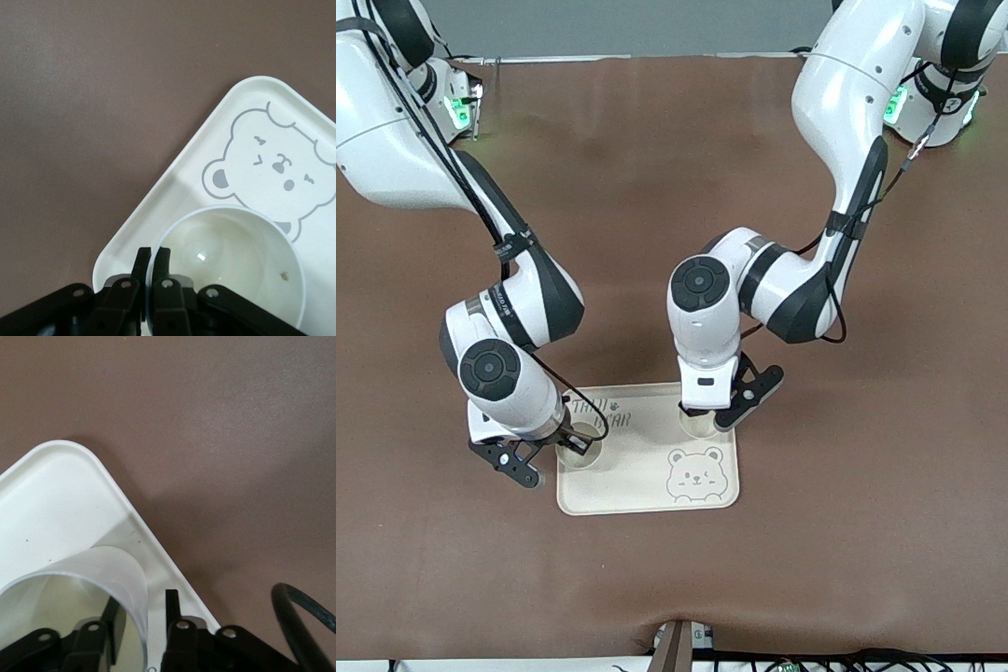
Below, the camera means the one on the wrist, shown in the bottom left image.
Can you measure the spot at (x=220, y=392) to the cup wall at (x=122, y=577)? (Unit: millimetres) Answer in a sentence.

The direct distance between the spot at (x=220, y=392) and the cup wall at (x=122, y=577) works out to 135 mm.

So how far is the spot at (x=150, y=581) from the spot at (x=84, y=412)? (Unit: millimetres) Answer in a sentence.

Measured in 3D, the distance from the spot at (x=150, y=581) to the spot at (x=84, y=412) is 129 mm.

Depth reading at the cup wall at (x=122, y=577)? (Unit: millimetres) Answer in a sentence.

The camera sees the cup wall at (x=122, y=577) at a depth of 138 mm.

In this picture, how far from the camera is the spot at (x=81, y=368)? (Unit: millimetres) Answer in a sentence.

The spot at (x=81, y=368) sits 185 mm from the camera.

